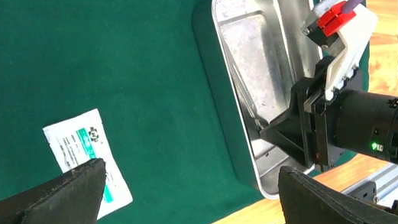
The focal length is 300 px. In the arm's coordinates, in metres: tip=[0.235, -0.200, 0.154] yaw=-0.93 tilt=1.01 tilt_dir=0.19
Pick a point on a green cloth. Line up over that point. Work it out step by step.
Green cloth: at (58, 46)
Where the gripper would land: (102, 150)
Offset right in the image ≈ -0.039 m
Offset up in the image ≈ 0.085 m
Image right, in the arm's axes = (cos(yaw), sin(yaw)) = (cos(-0.93), sin(-0.93)) = (0.598, -0.802)
Image up, in the arm's axes = (-sin(yaw), cos(yaw)) = (0.802, 0.598)
Move = offset right × image right + offset up × image up = -0.039 × (0.598, -0.802) + 0.085 × (0.802, 0.598) = (0.045, 0.082) m
Goal = tip + move = (0.235, -0.200) + (0.045, 0.082) = (0.280, -0.118) m
Distance to move = √(0.045² + 0.082²) = 0.094 m
Lined up before the move (within 0.02 m)? 0.094 ≥ 0.02, so no
